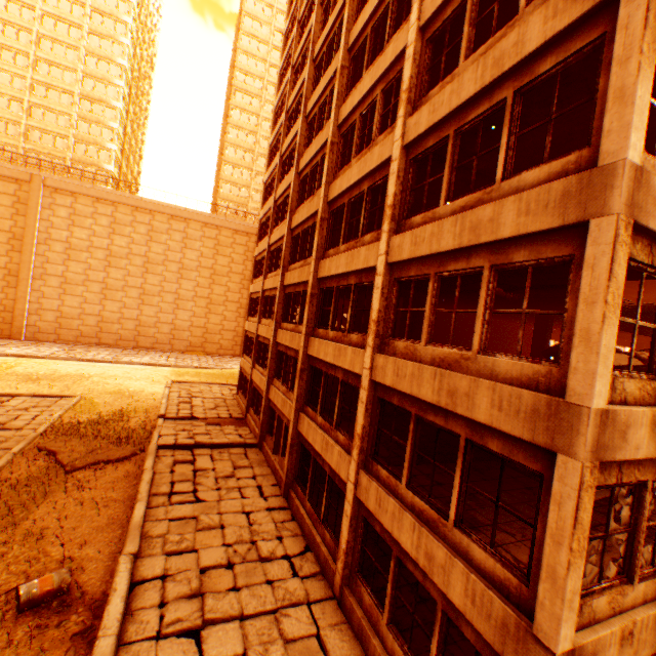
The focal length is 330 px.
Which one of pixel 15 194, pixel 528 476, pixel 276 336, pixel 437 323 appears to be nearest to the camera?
pixel 528 476

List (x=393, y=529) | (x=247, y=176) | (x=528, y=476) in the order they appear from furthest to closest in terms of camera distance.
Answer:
(x=247, y=176)
(x=528, y=476)
(x=393, y=529)

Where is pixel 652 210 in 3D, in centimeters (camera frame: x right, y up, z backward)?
(415, 150, -419)

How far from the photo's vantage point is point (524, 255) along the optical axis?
5094 millimetres

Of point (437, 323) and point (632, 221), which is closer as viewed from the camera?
point (632, 221)

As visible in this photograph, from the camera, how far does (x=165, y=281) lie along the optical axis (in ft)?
138

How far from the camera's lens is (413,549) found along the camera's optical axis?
249 inches

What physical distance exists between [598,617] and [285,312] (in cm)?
1507

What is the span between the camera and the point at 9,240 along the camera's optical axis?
118 ft

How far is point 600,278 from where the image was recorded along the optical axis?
4.00 metres

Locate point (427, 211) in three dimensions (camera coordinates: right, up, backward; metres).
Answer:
(2.25, 2.61, -7.37)

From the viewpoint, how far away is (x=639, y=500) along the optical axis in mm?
4840

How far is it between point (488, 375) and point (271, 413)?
547 inches

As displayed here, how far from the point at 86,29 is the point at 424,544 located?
6837cm

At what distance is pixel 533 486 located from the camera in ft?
29.4

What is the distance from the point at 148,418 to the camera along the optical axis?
20812mm

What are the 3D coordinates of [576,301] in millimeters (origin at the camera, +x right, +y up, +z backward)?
(3280, 345, -4328)

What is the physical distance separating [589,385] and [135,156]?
75.8 metres

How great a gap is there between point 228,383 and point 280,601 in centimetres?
2491

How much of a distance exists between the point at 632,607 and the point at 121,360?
3752cm

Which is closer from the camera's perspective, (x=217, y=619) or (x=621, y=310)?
(x=217, y=619)

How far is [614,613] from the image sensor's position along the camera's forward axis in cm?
466

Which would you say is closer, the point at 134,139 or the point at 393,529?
the point at 393,529
